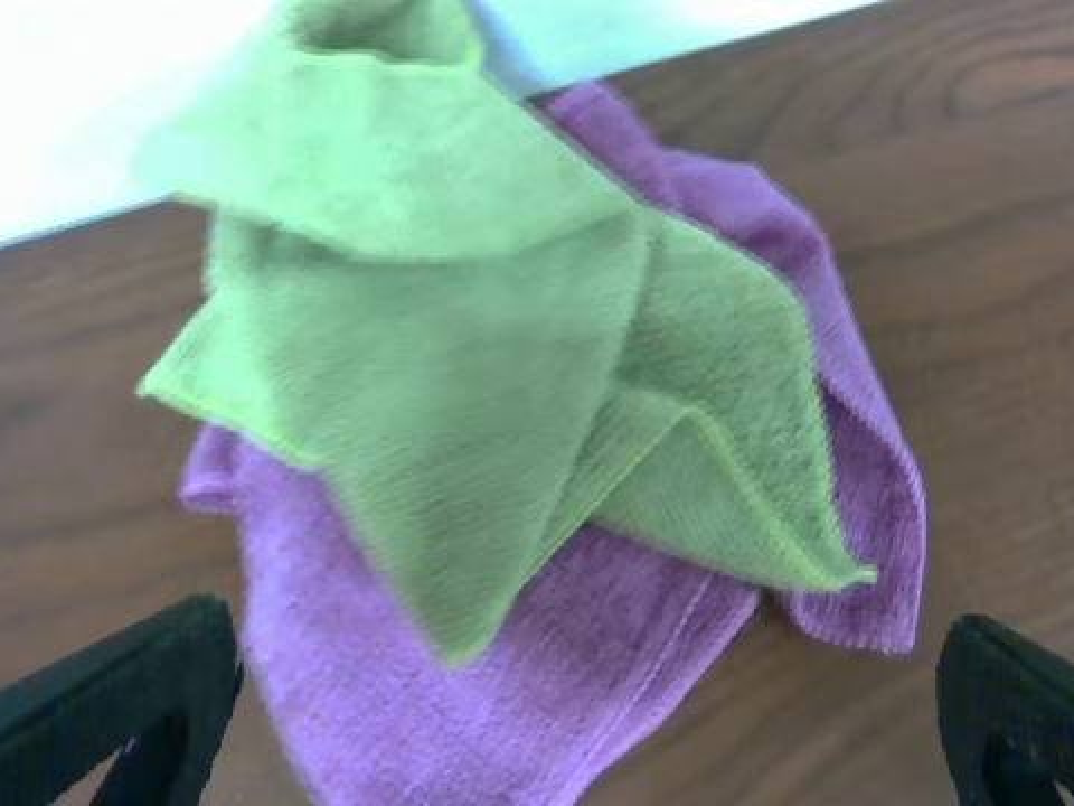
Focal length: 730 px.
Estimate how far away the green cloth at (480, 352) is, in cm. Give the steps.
Actual size ≈ 16.5 cm
Edges: (195, 101), (729, 572)
Size in pixels = √((729 - 195)² + (572 - 101)²) = 712 px
Distance from the camera = focal length · actual size / size in pixels = 730 · 16.5 / 712 = 16.9 cm
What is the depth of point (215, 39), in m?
0.231
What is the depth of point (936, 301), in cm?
24.1
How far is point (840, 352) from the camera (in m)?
0.209
